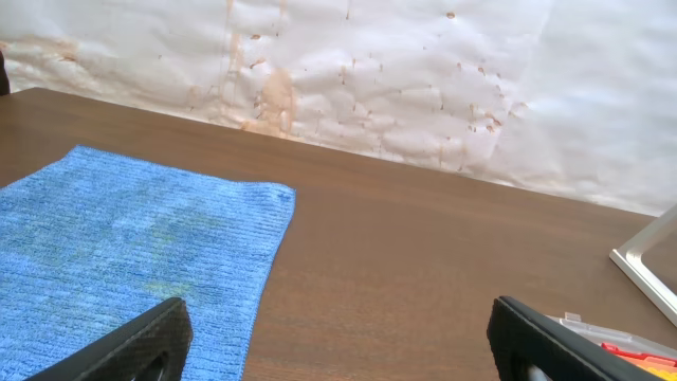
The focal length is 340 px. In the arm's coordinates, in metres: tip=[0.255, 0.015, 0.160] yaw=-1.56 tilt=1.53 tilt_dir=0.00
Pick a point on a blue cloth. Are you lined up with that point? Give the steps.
Blue cloth: pixel (130, 232)
Spot straight below the gripper: below the image
Gap right in the image ≈ -0.186 m
Gap up in the image ≈ 0.202 m
Image right, in the arm's axes = (cos(yaw), sin(yaw)) = (cos(-1.56), sin(-1.56)) = (0.011, -1.000)
Image up, in the arm's axes = (-sin(yaw), cos(yaw)) = (1.000, 0.011)
Move = gap right · image right + gap up · image up = -0.186 · (0.011, -1.000) + 0.202 · (1.000, 0.011) = (0.200, 0.188) m
New position = tip + move = (0.255, 0.015) + (0.200, 0.188) = (0.455, 0.203) m
Length of the move = √(0.200² + 0.188²) = 0.274 m
Lined up (within 0.02 m)? 0.274 ≥ 0.02, so no
